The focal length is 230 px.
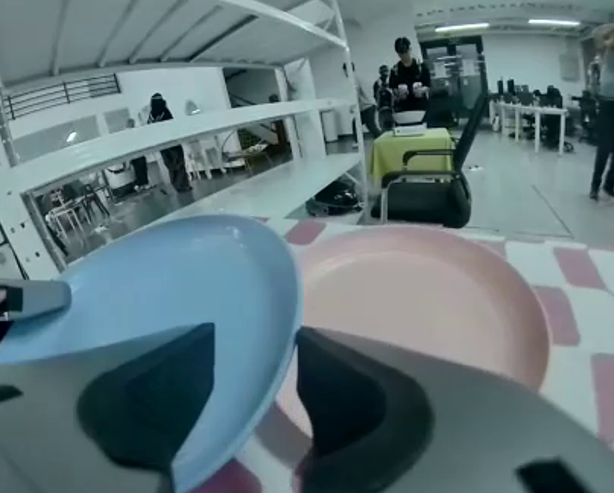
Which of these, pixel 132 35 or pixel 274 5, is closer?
pixel 132 35

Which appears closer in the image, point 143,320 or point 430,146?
point 143,320

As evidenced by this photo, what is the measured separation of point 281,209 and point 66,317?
31.69 inches

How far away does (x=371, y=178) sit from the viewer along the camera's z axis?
2.020 meters

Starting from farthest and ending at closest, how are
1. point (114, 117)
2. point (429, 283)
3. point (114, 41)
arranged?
point (114, 117), point (114, 41), point (429, 283)

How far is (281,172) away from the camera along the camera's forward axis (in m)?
1.504

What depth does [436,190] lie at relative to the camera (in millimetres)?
1227

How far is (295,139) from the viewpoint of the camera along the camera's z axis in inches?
75.05

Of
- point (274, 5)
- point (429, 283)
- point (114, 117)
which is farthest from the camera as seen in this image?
point (114, 117)

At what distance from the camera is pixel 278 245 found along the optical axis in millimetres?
142

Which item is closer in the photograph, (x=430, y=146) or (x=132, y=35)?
(x=132, y=35)

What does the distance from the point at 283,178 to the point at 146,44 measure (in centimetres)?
100.7

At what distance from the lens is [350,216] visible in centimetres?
175.5

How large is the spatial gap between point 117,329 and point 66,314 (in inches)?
2.81

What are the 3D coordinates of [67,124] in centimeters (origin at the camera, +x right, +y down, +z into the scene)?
(-526.1, -268.6, 293.1)

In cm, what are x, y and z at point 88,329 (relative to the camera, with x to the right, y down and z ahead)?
(-16.9, 7.4, 13.0)

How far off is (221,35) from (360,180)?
1.435 m

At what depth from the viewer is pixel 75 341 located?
0.129 metres

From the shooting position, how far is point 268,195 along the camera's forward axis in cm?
107.8

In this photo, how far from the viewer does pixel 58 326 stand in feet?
0.418

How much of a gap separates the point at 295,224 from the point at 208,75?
12.896 ft

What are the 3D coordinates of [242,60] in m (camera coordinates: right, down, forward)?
(-0.368, -1.210, 1.165)

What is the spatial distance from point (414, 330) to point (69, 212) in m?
4.258
